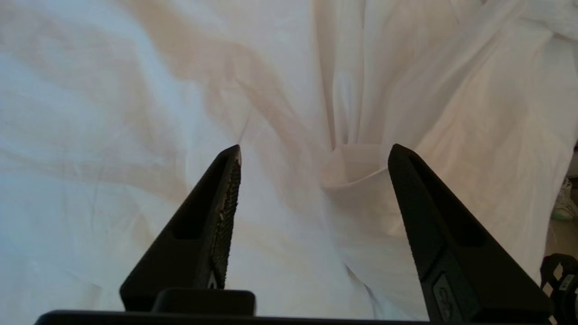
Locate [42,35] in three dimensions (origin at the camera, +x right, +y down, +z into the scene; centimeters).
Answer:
(-15.9, -8.4, 18.8)

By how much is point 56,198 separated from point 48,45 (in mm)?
101

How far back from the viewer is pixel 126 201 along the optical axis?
0.659ft

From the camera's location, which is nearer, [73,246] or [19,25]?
[19,25]

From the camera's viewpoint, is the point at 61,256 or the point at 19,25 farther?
the point at 61,256

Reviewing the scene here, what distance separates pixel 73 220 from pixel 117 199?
48mm

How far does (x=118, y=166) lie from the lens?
19.3cm

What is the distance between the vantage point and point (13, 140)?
0.178m

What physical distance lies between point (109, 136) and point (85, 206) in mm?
54

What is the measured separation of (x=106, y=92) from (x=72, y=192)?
2.84 inches

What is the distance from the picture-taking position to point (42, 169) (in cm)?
18.6

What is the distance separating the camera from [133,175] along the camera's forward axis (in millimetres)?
196

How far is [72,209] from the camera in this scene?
207 millimetres

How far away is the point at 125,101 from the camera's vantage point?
0.202 metres

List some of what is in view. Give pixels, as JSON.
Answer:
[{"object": "duvet", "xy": [361, 167]}]

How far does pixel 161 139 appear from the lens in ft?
0.660

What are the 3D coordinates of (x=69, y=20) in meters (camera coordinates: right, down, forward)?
(-0.149, -0.099, 0.198)
